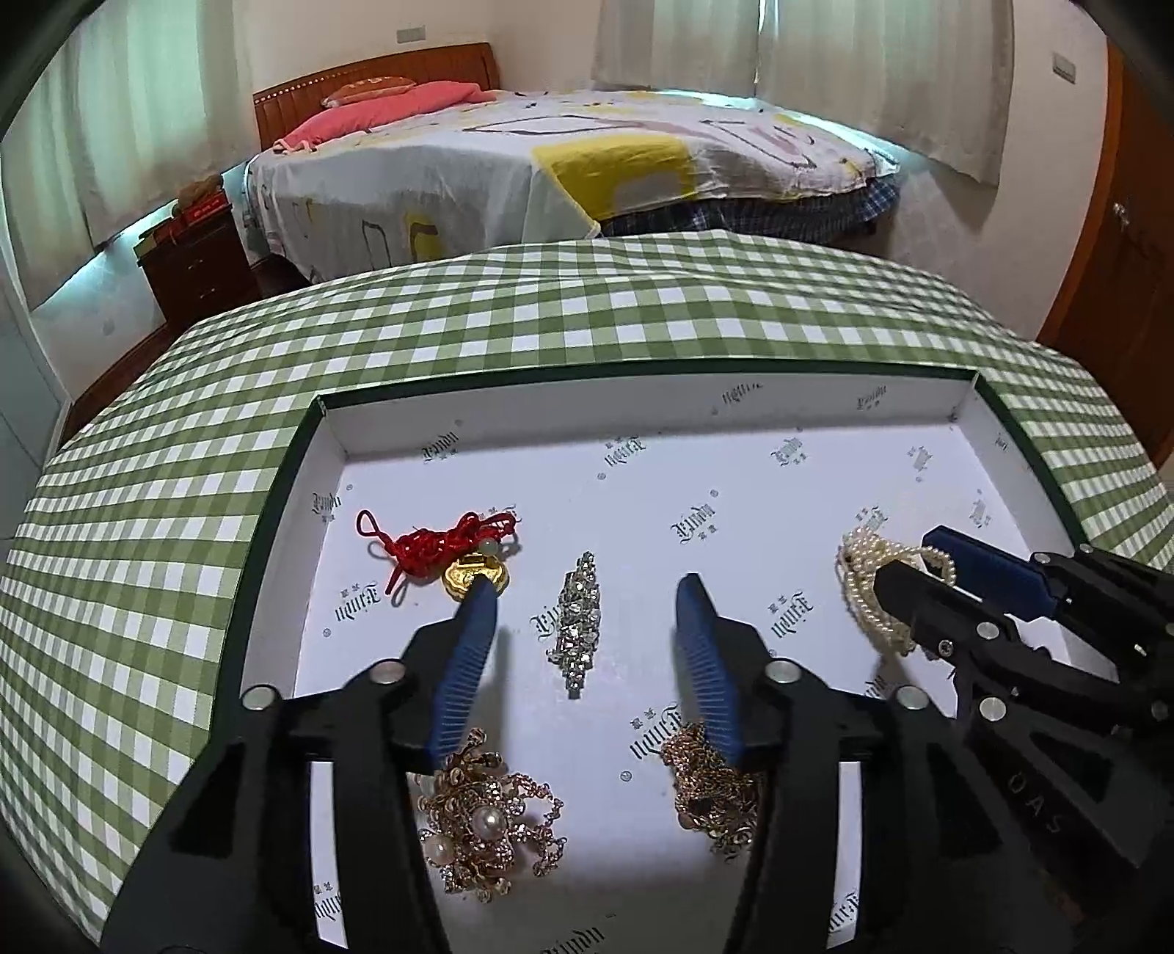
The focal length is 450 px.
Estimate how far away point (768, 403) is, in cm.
18.3
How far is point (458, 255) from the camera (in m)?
0.473
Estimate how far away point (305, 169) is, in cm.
74.0
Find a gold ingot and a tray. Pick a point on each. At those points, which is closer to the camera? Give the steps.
Gold ingot: pixel (470, 561), depth ≈ 14.6 cm
Tray: pixel (727, 472), depth ≈ 17.5 cm
Comparison: 14.6 < 17.5
Closer: gold ingot
